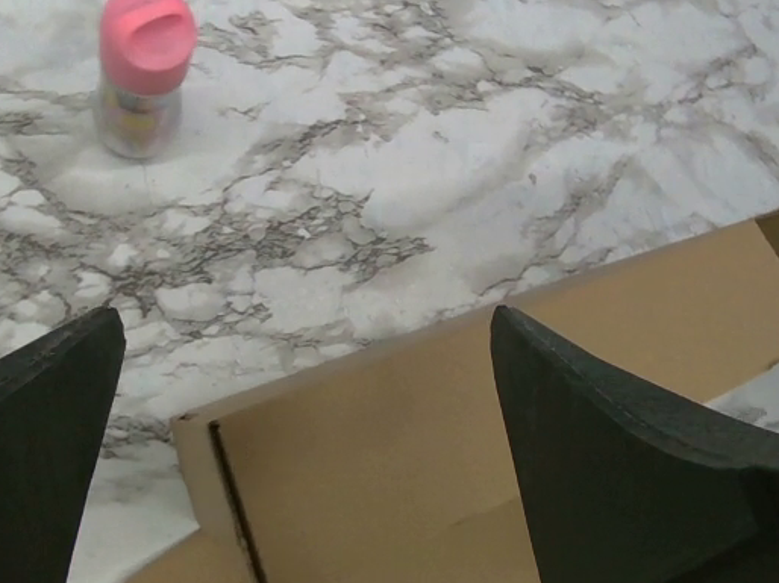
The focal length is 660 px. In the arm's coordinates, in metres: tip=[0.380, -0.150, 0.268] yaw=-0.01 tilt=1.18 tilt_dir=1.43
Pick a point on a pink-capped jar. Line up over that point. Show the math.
Pink-capped jar: at (149, 24)
Where the gripper would land: (183, 386)
Error right in the picture ≈ -0.038 m
Error up in the picture ≈ 0.146 m
Picture right, in the arm's axes = (cos(yaw), sin(yaw)) = (cos(-0.01), sin(-0.01)) = (1.000, -0.010)
Picture up, in the arm's axes = (-sin(yaw), cos(yaw)) = (0.010, 1.000)
Move = error right × picture right + error up × picture up = -0.038 × (1.000, -0.010) + 0.146 × (0.010, 1.000) = (-0.037, 0.146) m
Goal = tip + move = (0.380, -0.150) + (-0.037, 0.146) = (0.343, -0.004) m
Length of the move = √((-0.037)² + 0.146²) = 0.151 m
Already lined up (within 0.02 m)? 0.151 ≥ 0.02, so no
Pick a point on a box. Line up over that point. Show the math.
Box: at (346, 464)
Where the gripper would land: (183, 386)
Error right in the picture ≈ 0.033 m
Error up in the picture ≈ -0.035 m
Picture right, in the arm's axes = (cos(yaw), sin(yaw)) = (cos(-0.01), sin(-0.01)) = (1.000, -0.010)
Picture up, in the arm's axes = (-sin(yaw), cos(yaw)) = (0.010, 1.000)
Move = error right × picture right + error up × picture up = 0.033 × (1.000, -0.010) + (-0.035) × (0.010, 1.000) = (0.033, -0.035) m
Goal = tip + move = (0.380, -0.150) + (0.033, -0.035) = (0.413, -0.185) m
Length of the move = √(0.033² + (-0.035)²) = 0.048 m
Already lined up (within 0.02 m)? 0.048 ≥ 0.02, so no
